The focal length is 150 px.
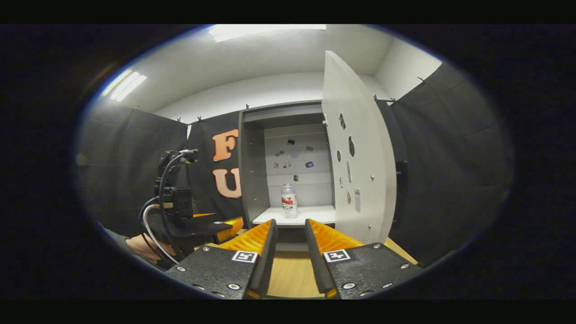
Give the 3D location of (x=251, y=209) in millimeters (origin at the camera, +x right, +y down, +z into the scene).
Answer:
(-177, 237, 629)

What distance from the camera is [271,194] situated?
954mm

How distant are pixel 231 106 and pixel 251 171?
1455mm

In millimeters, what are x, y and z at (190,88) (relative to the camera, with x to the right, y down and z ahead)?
(-1616, -1432, 1602)

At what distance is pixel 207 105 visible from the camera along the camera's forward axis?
5.392 ft

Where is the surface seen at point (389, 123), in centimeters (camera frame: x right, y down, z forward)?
(88.9, -42.9, 99.2)

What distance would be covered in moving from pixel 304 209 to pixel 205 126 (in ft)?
4.099

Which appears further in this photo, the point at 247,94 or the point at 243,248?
the point at 247,94

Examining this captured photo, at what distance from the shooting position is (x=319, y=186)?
0.928 metres

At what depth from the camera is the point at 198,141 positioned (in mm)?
1172

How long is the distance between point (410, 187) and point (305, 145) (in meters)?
1.004

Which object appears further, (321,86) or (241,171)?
(321,86)

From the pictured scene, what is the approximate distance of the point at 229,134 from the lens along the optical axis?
119.4 centimetres

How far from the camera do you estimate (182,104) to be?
1609mm

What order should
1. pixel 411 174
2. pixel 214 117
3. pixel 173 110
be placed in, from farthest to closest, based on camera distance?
1. pixel 173 110
2. pixel 214 117
3. pixel 411 174

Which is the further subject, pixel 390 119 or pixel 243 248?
pixel 390 119

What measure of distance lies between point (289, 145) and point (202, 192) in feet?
3.092

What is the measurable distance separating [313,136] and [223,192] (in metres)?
0.918

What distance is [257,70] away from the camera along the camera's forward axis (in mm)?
1590

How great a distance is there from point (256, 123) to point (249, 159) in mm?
217

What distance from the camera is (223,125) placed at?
4.008 feet

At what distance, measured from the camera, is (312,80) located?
1.694 meters

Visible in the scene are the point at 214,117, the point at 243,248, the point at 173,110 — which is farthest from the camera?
the point at 173,110
